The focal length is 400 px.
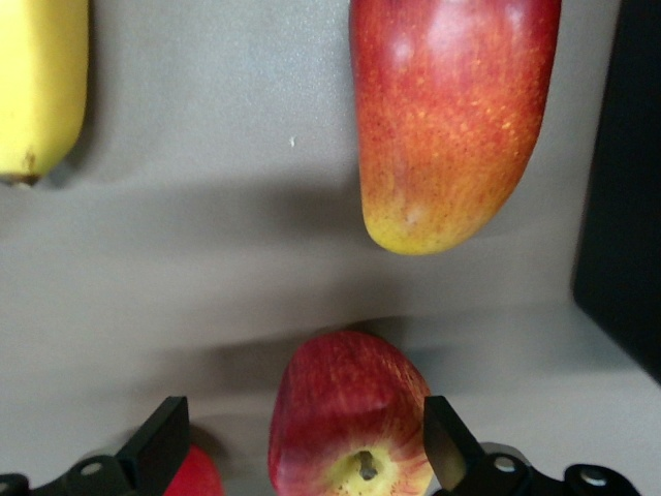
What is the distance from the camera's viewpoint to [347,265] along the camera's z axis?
182 mm

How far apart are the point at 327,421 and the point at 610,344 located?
15.5 centimetres

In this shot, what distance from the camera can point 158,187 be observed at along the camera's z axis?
16.9 centimetres

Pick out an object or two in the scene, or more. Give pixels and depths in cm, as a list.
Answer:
- apple (352,428): 13.9 cm
- mango (449,118): 11.2 cm

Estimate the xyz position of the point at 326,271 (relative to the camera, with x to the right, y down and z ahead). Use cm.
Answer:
(-0.3, 0.9, 18.3)

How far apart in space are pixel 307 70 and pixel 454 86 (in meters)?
0.070

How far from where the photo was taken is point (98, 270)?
0.589 ft

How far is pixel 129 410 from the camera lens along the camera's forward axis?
0.668 ft

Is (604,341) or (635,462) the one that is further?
(635,462)

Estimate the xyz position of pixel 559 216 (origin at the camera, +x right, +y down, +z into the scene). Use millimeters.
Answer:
(102, -16, 180)

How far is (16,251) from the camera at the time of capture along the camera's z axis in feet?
0.576

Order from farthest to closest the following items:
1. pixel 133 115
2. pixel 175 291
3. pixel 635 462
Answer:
pixel 635 462 > pixel 175 291 > pixel 133 115

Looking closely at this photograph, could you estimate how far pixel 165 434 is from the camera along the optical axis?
13.0 centimetres

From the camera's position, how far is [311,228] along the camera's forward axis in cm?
17.7

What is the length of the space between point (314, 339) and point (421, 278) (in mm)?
57

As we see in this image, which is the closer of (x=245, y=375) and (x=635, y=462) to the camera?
(x=245, y=375)

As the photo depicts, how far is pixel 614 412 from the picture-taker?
0.700 ft

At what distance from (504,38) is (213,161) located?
115 millimetres
